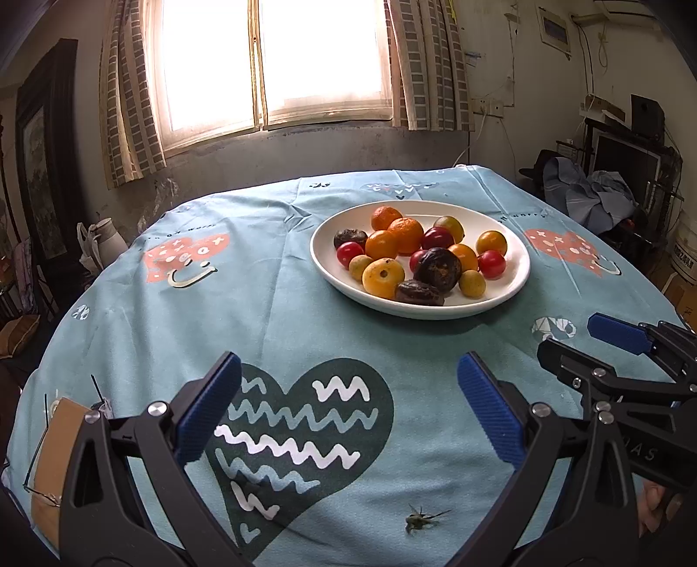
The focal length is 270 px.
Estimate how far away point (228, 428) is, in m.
0.153
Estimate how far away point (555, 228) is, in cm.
34.5
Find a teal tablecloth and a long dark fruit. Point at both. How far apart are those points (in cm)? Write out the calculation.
Teal tablecloth: at (144, 340), depth ≈ 21.3 cm
Long dark fruit: at (419, 293), depth ≈ 20.7 cm
Difference in the image plane ≈ 27.4 cm
Depth difference = 21.3 - 20.7 = 0.6 cm
Distance = sqrt(difference in the image plane^2 + depth difference^2) = sqrt(27.4^2 + 0.6^2) = 27.4 cm
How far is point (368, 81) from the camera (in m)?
0.905
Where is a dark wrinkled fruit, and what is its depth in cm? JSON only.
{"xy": [351, 238], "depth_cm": 31.4}
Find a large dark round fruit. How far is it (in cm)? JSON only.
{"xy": [438, 268], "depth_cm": 23.4}
